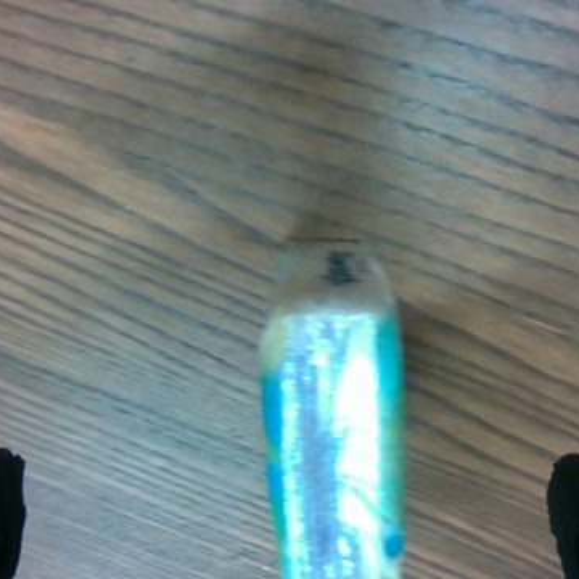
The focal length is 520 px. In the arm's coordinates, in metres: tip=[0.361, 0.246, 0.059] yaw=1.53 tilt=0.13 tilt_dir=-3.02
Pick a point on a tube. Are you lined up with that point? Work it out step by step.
Tube: pixel (333, 370)
Where the gripper would land: (300, 441)
Gap right in the image ≈ 0.006 m
Gap up in the image ≈ 0.015 m
Image right, in the arm's axes = (cos(yaw), sin(yaw)) = (cos(1.53), sin(1.53)) = (0.041, 0.999)
Image up, in the arm's axes = (-sin(yaw), cos(yaw)) = (-0.999, 0.041)
Move = gap right × image right + gap up × image up = 0.006 × (0.041, 0.999) + 0.015 × (-0.999, 0.041) = (-0.015, 0.007) m
Goal = tip + move = (0.361, 0.246) + (-0.015, 0.007) = (0.346, 0.253) m
Distance to move = √((-0.015)² + 0.007²) = 0.017 m
Lined up (within 0.02 m)? 0.017 < 0.02, so yes
